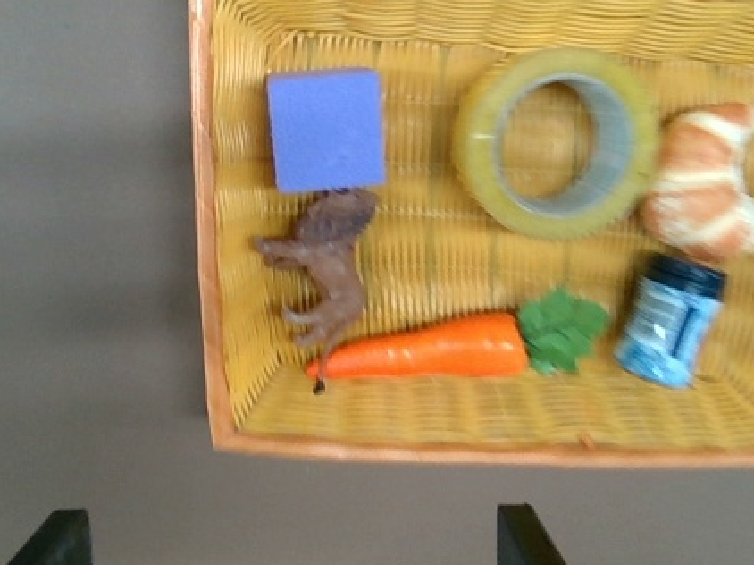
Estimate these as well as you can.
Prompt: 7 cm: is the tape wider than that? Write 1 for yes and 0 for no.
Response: 1

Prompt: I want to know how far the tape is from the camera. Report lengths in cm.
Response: About 39.2 cm.

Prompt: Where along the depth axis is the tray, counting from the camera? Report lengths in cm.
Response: About 41.3 cm.

